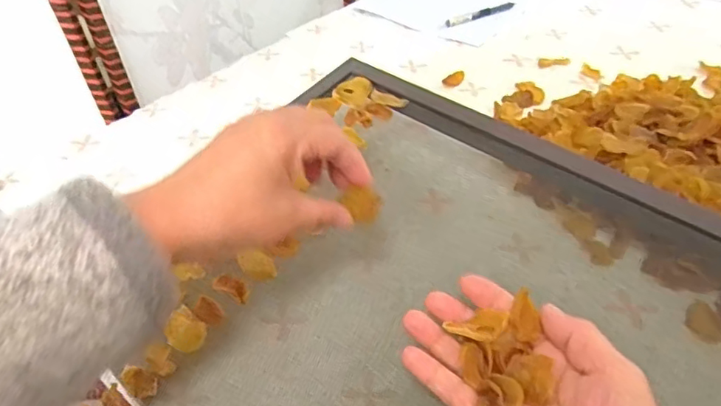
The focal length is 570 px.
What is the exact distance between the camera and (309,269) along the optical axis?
0.44m

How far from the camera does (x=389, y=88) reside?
0.52 m

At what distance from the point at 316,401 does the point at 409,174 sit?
9.08 inches

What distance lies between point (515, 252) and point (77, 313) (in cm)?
30.6

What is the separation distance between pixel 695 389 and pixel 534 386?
119mm

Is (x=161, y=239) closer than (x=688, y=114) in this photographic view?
Yes

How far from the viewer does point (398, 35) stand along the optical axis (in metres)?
0.73

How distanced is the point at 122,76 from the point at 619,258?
0.60 metres

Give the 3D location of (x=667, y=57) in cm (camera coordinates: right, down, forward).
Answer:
(33.9, -16.0, 62.5)

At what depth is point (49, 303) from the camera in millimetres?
248

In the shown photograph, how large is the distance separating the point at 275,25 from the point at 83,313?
2.462 ft

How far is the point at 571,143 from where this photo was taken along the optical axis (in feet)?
1.64

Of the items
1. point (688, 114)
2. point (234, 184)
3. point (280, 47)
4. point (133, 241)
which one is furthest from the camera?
point (280, 47)

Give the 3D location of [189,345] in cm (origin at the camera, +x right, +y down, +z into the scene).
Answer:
(-11.5, 9.6, 38.0)

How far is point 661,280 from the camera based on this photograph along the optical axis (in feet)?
1.31

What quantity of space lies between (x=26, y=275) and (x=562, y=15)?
0.69m

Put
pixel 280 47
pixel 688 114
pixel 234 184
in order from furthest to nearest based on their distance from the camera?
1. pixel 280 47
2. pixel 688 114
3. pixel 234 184

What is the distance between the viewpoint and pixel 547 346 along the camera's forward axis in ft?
1.05

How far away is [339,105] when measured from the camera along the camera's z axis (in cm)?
50.8

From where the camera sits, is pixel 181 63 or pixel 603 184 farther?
pixel 181 63

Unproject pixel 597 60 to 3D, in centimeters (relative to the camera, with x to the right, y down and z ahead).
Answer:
(26.4, -15.8, 63.1)

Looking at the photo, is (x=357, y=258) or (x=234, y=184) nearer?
(x=234, y=184)

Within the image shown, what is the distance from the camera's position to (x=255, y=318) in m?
0.41
